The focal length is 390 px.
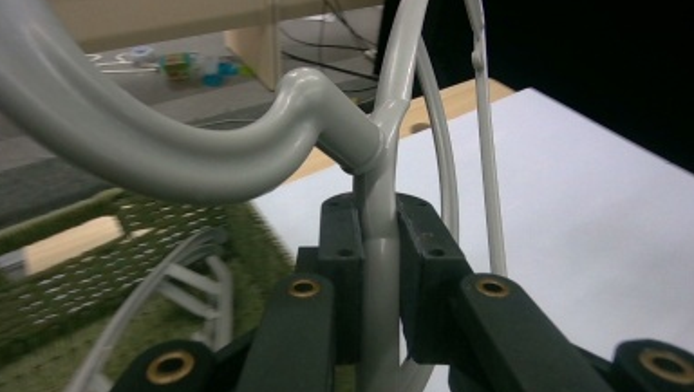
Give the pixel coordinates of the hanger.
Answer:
[183, 152]

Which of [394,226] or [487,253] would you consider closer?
[394,226]

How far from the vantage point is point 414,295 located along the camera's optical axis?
0.080m

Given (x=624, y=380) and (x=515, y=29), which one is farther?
(x=515, y=29)

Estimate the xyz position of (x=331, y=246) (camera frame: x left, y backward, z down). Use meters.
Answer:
(0.003, -0.082, 0.011)

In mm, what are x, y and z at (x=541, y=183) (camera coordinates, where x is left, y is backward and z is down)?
(-263, -533, -17)

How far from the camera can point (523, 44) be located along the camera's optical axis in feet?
4.141

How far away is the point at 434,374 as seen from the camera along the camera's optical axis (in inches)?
13.36

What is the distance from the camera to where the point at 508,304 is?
2.61 inches

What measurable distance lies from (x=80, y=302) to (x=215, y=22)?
1.525m

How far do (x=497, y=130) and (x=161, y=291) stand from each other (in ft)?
1.694

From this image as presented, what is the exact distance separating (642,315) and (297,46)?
216.5cm

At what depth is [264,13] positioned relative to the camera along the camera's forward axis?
1.675 m

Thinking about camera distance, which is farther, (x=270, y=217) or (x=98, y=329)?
(x=270, y=217)

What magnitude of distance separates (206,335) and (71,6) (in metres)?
1.477

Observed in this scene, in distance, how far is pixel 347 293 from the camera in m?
0.078

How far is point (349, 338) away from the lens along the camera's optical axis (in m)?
0.080

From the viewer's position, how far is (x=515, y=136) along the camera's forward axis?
1.987 ft
